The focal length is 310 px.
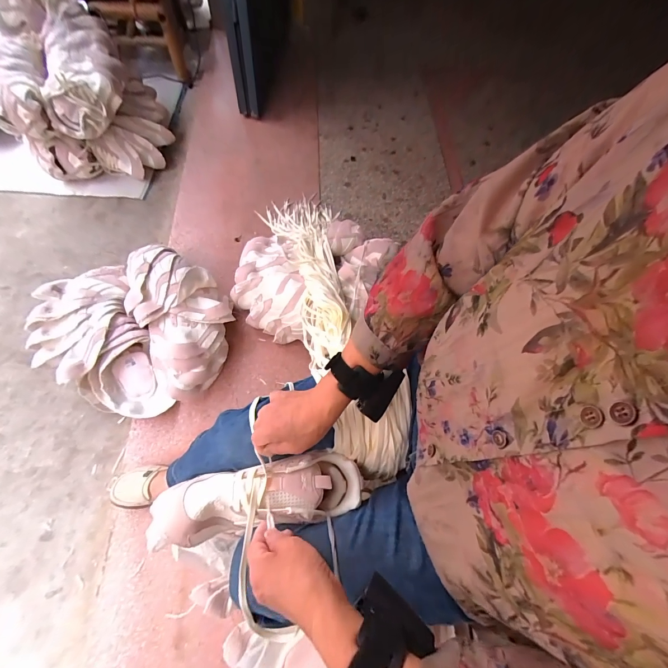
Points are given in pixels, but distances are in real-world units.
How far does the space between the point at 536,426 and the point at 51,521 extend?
1.027 m

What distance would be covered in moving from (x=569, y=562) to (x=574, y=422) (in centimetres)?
7.1

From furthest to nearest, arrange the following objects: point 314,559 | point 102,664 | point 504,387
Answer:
point 102,664 → point 314,559 → point 504,387

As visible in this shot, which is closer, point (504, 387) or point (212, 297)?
point (504, 387)

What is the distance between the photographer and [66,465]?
771 millimetres

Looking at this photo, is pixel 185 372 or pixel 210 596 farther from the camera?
pixel 185 372

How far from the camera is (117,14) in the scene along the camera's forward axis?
3.881 ft

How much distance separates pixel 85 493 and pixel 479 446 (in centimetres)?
92.8

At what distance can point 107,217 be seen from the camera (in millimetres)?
1052

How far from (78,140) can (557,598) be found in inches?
59.13

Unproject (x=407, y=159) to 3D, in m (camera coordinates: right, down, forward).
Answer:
(0.314, -0.747, 1.329)

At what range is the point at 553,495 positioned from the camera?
7.01 inches

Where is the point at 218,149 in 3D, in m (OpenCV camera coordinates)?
(-0.455, -0.728, 1.225)

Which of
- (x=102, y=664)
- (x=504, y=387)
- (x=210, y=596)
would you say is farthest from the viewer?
(x=102, y=664)

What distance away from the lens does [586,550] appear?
0.507 feet

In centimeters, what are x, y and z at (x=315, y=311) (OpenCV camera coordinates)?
(-4.6, -5.4, 75.7)

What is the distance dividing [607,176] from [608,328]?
0.083 metres

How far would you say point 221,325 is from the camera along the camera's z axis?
0.836 meters

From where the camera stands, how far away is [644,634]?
0.129 meters

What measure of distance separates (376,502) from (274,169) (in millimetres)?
1213

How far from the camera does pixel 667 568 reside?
0.126 metres

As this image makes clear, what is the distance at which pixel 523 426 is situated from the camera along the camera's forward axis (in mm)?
202

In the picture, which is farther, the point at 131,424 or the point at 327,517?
the point at 131,424
